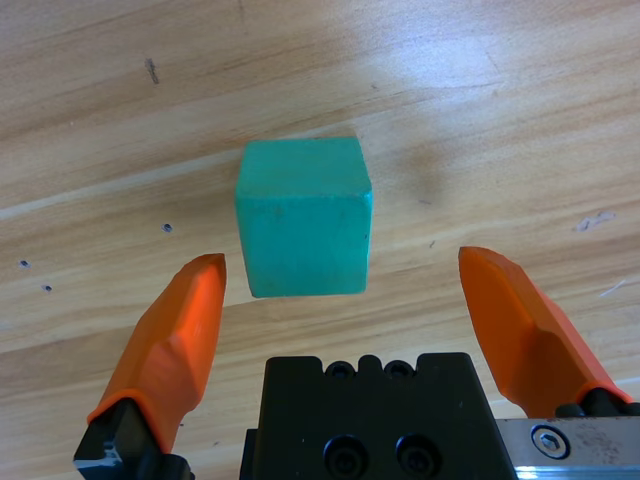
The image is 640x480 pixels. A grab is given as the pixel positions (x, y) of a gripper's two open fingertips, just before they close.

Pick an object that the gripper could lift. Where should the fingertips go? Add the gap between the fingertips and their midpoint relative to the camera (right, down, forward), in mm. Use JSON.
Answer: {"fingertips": [[220, 202], [386, 197]], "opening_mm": 62, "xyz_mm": [-6, -16, 146]}

